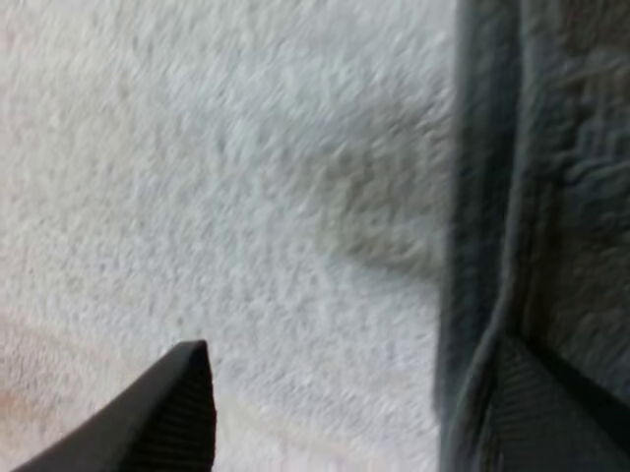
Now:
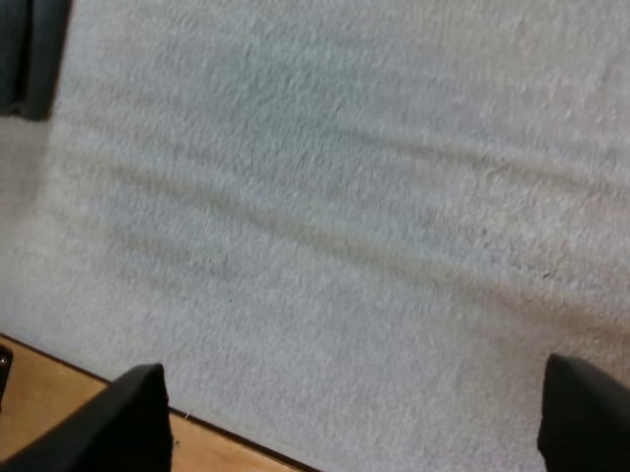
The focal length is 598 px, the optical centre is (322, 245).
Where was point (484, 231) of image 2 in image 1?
out of view
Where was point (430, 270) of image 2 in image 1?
out of view
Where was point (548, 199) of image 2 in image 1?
out of view
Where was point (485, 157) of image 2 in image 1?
out of view
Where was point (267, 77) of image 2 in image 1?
[182, 142]
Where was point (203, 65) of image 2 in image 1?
[57, 123]
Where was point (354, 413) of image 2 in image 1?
out of view
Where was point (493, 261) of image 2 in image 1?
out of view
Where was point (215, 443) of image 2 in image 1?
out of view
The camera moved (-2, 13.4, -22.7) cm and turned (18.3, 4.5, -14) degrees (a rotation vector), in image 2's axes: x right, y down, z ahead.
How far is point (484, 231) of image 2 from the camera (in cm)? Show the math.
Same point in image 1: out of view, so can't triangulate
Depth by eye ≈ 34.6 cm
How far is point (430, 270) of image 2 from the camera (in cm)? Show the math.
Same point in image 1: out of view, so can't triangulate
Depth by eye ≈ 35.7 cm
